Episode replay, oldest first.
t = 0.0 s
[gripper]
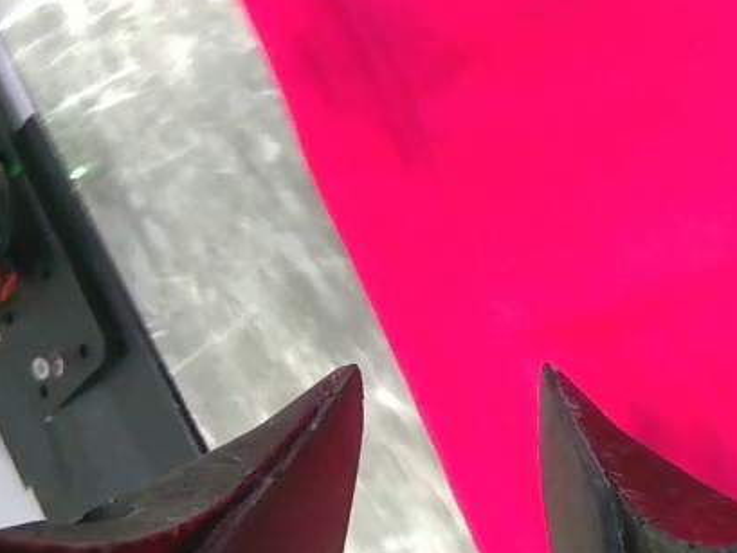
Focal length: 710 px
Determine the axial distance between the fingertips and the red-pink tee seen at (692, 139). 63 mm
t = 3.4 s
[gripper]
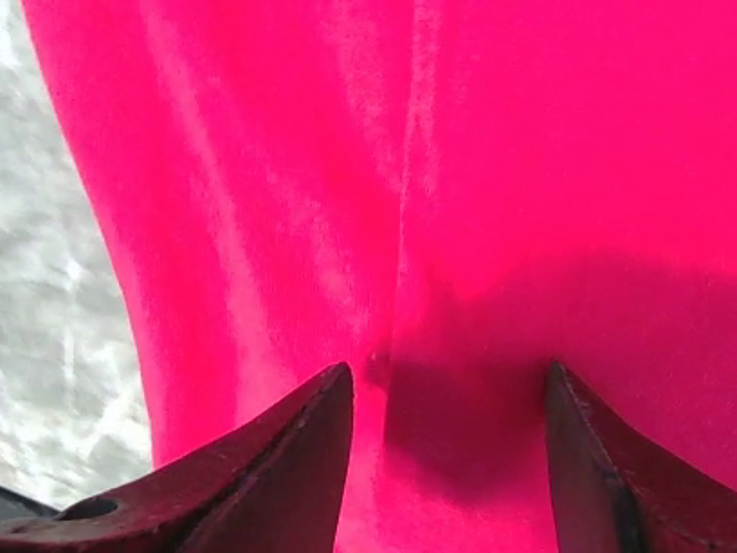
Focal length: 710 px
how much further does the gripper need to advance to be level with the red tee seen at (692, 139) 22 mm
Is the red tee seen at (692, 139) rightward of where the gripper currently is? yes
